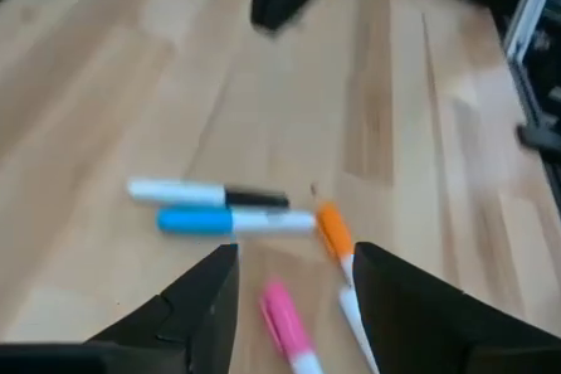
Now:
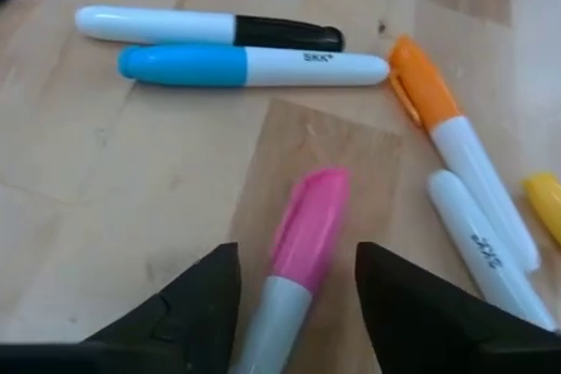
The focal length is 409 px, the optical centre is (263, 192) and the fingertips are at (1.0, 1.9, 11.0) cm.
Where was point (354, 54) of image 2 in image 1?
[295, 211]
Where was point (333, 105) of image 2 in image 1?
[283, 245]
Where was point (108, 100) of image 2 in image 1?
[148, 242]
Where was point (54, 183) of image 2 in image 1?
[118, 296]
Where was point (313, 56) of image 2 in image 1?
[271, 212]
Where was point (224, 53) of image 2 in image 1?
[218, 211]
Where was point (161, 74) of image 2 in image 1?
[182, 227]
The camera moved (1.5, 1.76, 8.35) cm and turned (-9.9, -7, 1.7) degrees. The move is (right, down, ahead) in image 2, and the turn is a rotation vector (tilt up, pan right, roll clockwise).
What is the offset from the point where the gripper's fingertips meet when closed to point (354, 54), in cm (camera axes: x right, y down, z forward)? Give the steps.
Match in image 1: (295, 211)
Lens distortion: small
Without the rotation = (295, 211) rotated by (9.9, 7, -1.7) degrees = (346, 138)
Disparity in y = 138 - 54 = 84 px
Pixels from centre = 138 - 192 = -54 px
Depth = (focal length × move down - pixels from centre × move ahead) / disparity = (409 × 1.76 - (-54) × 8.35) / 84 = (719.84 - (-450.9)) / 84 = 1170.74 / 84 = 13.9 cm
Right of the camera = (x - centre x) × depth / focal length = (354 - 263) × 13.9 / 409 = 3.1 cm
Down from the camera = (y - centre y) × depth / focal length = (54 - 192) × 13.9 / 409 = -4.7 cm
Offset = (right, down, depth) - fingertips = (3.1, -4.7, 13.9) - (1.0, 1.9, 11.0) = (2.1, -6.6, 2.9) cm
Would closing now pinch that exact spot? no
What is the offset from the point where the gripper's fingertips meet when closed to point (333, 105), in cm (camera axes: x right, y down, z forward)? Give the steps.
Match in image 1: (283, 245)
Lens distortion: small
Without the rotation = (283, 245) rotated by (9.9, 7, -1.7) degrees = (334, 173)
Disparity in y = 173 - 105 = 68 px
Pixels from centre = 173 - 192 = -19 px
Depth = (focal length × move down - pixels from centre × move ahead) / disparity = (409 × 1.76 - (-19) × 8.35) / 68 = (719.84 - (-158.65)) / 68 = 878.49 / 68 = 12.9 cm
Right of the camera = (x - centre x) × depth / focal length = (333 - 263) × 12.9 / 409 = 2.2 cm
Down from the camera = (y - centre y) × depth / focal length = (105 - 192) × 12.9 / 409 = -2.7 cm
Offset = (right, down, depth) - fingertips = (2.2, -2.7, 12.9) - (1.0, 1.9, 11.0) = (1.2, -4.6, 1.9) cm
Would closing now pinch that exact spot? no
